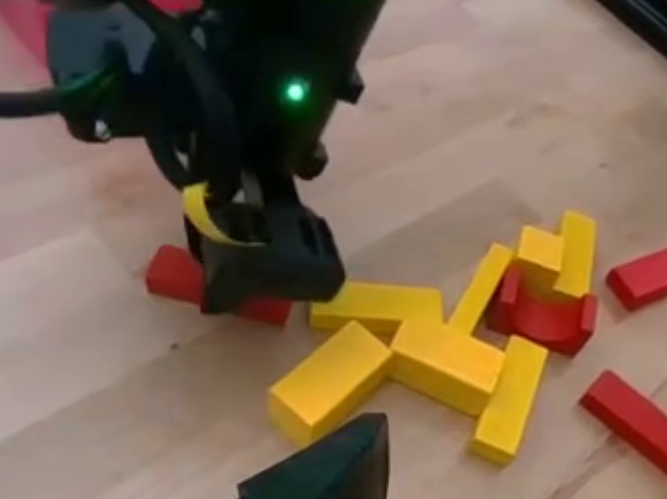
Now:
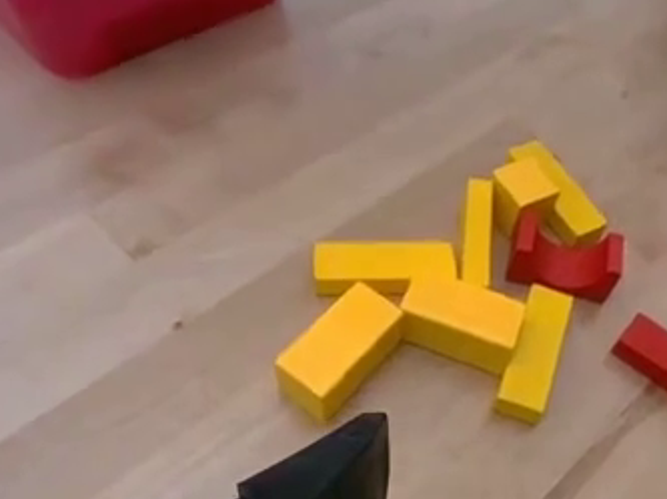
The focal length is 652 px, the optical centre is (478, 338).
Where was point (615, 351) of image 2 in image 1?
[583, 403]
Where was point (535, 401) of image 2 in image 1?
[508, 444]
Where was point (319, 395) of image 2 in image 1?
[309, 424]
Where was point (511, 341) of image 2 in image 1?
[490, 386]
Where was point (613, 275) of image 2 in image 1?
[586, 332]
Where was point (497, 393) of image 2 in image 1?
[473, 434]
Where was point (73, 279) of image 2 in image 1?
[75, 294]
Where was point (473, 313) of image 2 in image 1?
[457, 357]
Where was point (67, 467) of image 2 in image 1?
[57, 476]
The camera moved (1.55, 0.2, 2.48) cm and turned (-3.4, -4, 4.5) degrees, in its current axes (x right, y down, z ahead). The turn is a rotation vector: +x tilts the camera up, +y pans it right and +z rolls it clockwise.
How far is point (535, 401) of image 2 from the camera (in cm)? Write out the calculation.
In image 1: (508, 444)
Lens distortion: small
Corrected for the turn = (508, 444) rotated by (3.4, 4, -4.5) degrees = (560, 401)
Disparity in x = 560 - 535 = 25 px
Pixels from centre = 560 - 478 = 82 px
Depth = (focal length * move right - pixels from centre * move ahead) / disparity = (652 * 1.55 - 82 * 2.48) / 25 = (1010.6 - 203.36) / 25 = 807.24 / 25 = 32.3 cm
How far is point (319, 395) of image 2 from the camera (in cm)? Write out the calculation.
In image 1: (309, 424)
Lens distortion: small
Corrected for the turn = (309, 424) rotated by (3.4, 4, -4.5) degrees = (363, 395)
Disparity in x = 363 - 319 = 44 px
Pixels from centre = 363 - 478 = -115 px
Depth = (focal length * move right - pixels from centre * move ahead) / disparity = (652 * 1.55 - (-115) * 2.48) / 44 = (1010.6 - (-285.2)) / 44 = 1295.8 / 44 = 29.4 cm
